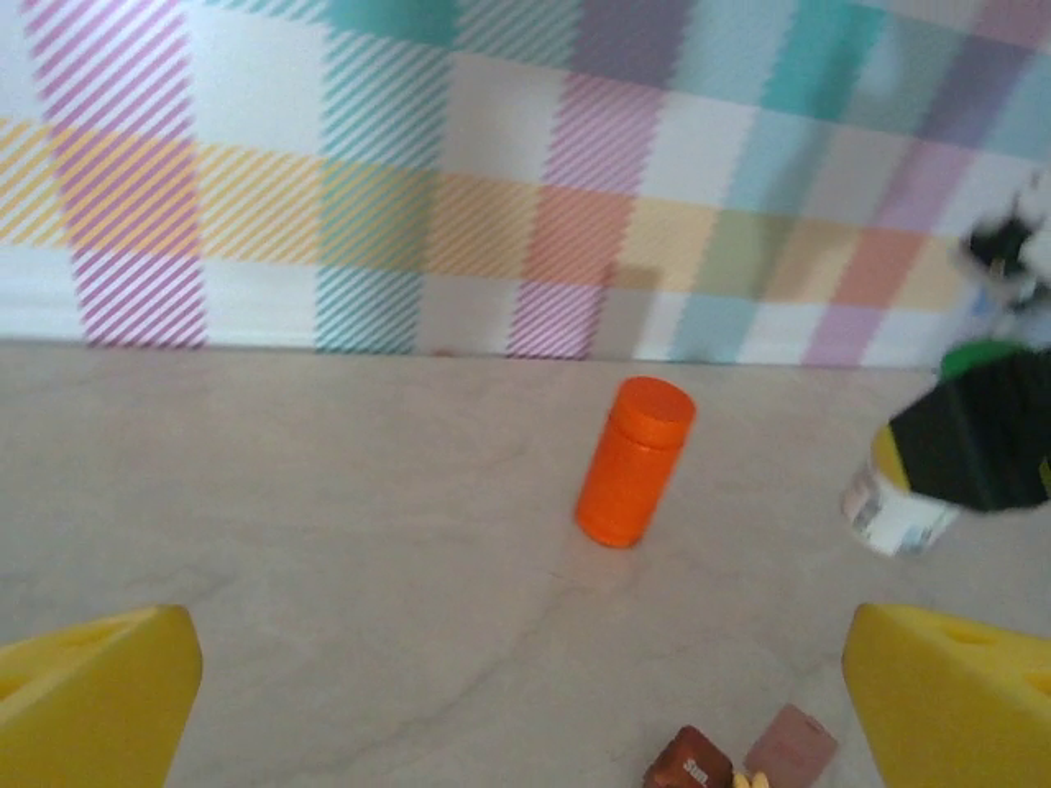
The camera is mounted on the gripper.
If the orange bottle @ 634,460 drifted to the right in the image and the green cap @ 979,355 didn't move, would the two get closer horizontally? Answer: yes
Seen from the camera, does reaching the orange bottle @ 634,460 from its left put the hand between the pink lid and the orange bottle @ 634,460? Answer: no
For a person standing where the camera is and facing the same way, which hand, right or left, is farther from the small brown pill box @ 690,762? Answer: left
Taking error as where the robot ended minus where it should be, in image x increasing rightward: if it should be at the pink lid but ended at the green cap @ 979,355, is the error positive or negative? Answer: positive
